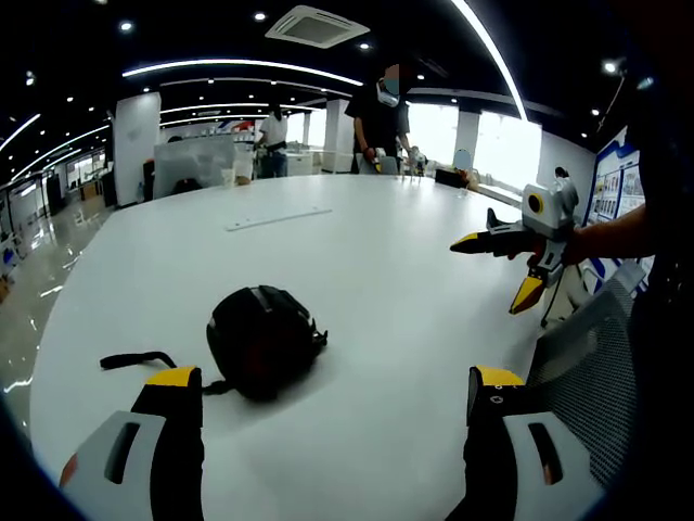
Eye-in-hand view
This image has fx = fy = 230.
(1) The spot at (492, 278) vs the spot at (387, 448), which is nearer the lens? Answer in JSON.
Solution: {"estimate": "spot at (387, 448)"}
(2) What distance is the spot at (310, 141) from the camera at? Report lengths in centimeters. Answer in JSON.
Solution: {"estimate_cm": 592.0}
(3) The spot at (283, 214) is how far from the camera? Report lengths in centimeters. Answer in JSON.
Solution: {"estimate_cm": 59.2}
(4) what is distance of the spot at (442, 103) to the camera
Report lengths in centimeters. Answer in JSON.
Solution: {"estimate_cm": 439.1}
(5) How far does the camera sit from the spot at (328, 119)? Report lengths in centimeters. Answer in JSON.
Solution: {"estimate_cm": 552.7}
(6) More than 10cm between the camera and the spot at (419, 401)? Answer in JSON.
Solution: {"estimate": true}
